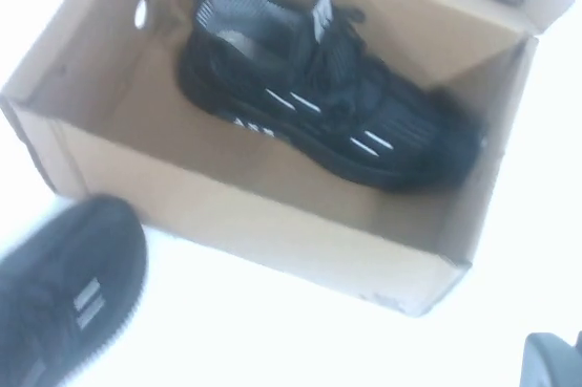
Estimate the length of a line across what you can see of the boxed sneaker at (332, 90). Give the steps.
True size ≈ 10.5 cm
Opposite edges: (303, 152), (360, 36)
Size in pixels = sqrt((360 - 303)^2 + (152 - 36)^2) = 129 px
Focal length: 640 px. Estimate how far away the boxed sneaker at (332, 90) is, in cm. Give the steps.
Depth = focal length * true size / size in pixels = 640 * 10.5 / 129 = 52.1 cm
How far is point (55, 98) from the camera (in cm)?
45.4
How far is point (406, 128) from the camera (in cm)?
51.3
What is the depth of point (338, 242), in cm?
42.1
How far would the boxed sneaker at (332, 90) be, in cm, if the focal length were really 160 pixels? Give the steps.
Depth = focal length * true size / size in pixels = 160 * 10.5 / 129 = 13.0 cm
